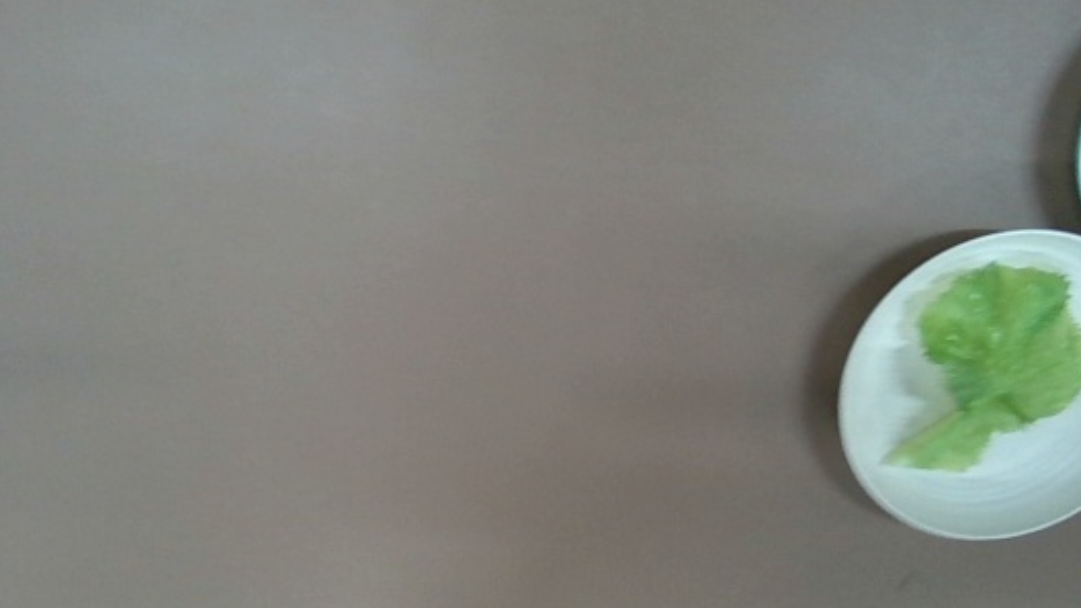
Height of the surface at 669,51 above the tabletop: 0.0 in.
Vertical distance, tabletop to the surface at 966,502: 0.7 in.
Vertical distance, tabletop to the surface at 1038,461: 0.6 in.
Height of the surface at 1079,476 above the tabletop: 0.9 in.
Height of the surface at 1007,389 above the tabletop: 0.9 in.
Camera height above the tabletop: 21.8 in.
